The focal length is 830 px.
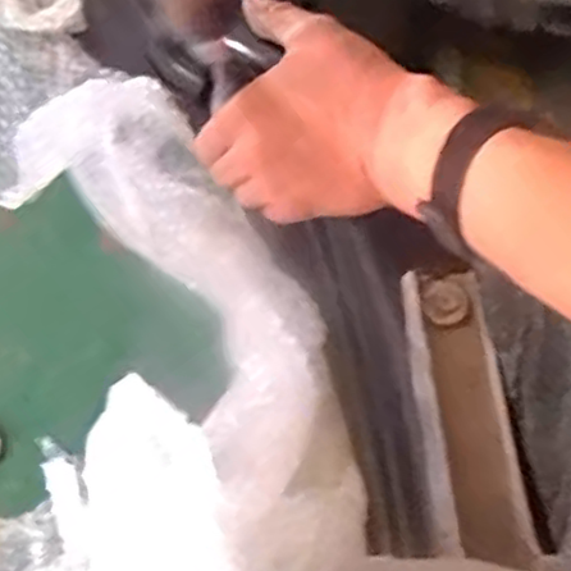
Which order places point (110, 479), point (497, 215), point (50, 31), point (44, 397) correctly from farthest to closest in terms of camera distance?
point (50, 31) > point (44, 397) > point (110, 479) > point (497, 215)

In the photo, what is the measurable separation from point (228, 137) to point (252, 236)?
0.239 feet

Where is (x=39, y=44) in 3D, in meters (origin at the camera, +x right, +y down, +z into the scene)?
(-0.168, -0.164, 0.567)

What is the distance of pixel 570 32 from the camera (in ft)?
1.708

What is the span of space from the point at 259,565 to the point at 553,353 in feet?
0.718

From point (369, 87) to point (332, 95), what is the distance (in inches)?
0.77

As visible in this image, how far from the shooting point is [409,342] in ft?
1.350

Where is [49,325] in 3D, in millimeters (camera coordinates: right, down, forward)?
(-148, 25, 520)

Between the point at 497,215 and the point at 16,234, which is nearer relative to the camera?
the point at 497,215

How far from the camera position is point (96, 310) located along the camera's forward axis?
51.8 centimetres

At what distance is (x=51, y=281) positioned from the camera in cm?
52.8

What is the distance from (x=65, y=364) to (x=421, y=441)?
230 millimetres

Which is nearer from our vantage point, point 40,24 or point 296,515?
point 296,515

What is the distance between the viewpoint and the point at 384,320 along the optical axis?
0.436m

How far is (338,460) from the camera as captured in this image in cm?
45.8

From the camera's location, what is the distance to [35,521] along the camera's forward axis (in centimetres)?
43.7

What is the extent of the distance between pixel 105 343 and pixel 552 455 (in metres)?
0.271

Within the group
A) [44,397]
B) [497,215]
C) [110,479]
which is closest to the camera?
[497,215]

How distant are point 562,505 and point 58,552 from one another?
0.862ft

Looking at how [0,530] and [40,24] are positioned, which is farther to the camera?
[40,24]

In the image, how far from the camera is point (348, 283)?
494 millimetres

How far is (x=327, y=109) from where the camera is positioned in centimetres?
42.2

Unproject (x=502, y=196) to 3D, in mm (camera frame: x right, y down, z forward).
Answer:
(91, -37, 346)
